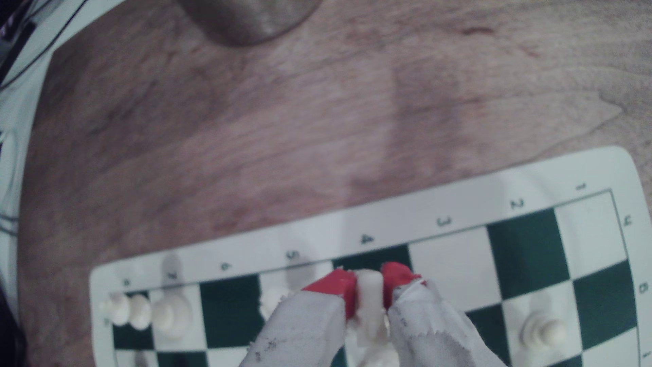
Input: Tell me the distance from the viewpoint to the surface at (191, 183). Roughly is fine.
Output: The camera is 9 inches from the surface at (191, 183).
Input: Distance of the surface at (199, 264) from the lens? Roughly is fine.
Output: Looks like 9 inches.
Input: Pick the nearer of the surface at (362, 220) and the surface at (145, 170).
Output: Should be the surface at (362, 220).
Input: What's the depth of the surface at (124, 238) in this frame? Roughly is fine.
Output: The surface at (124, 238) sits about 9 inches away.
